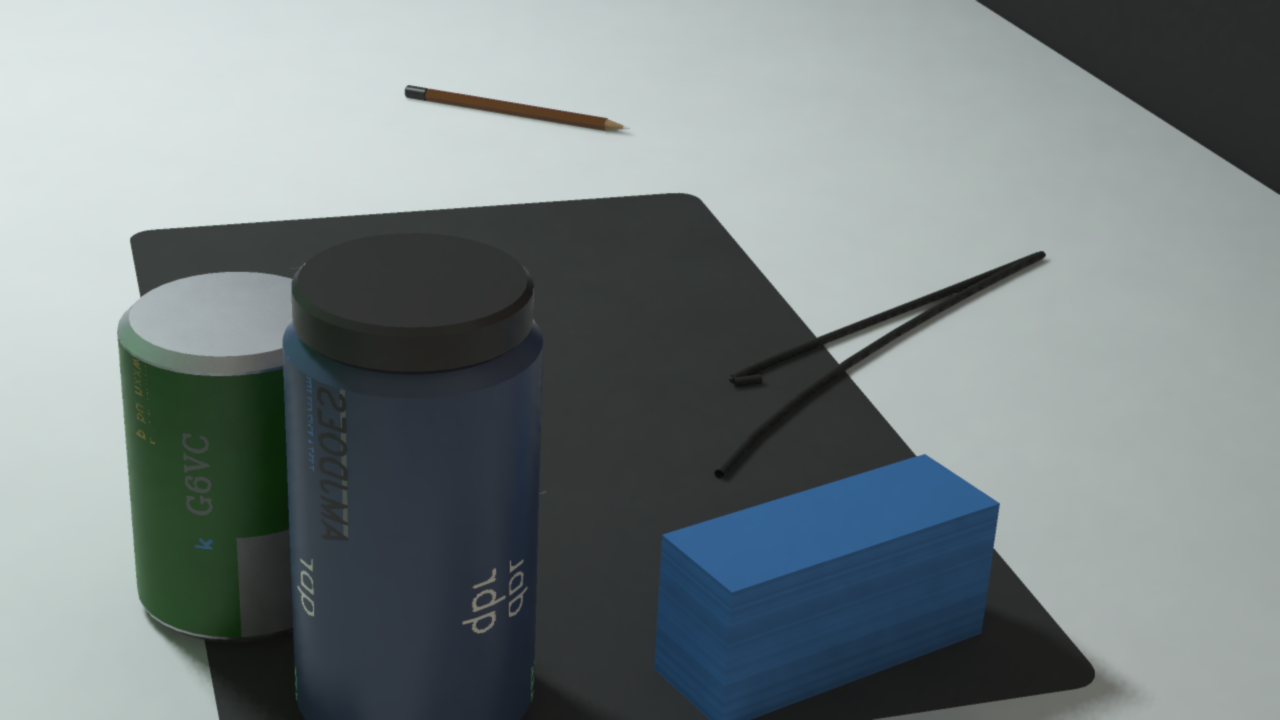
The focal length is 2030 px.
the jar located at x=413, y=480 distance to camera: 23 in
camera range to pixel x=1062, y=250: 41 in
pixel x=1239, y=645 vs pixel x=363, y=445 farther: Pixel x=1239, y=645
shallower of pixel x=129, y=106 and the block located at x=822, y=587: The block located at x=822, y=587
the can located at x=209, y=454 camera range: 26 in
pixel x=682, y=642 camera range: 27 in
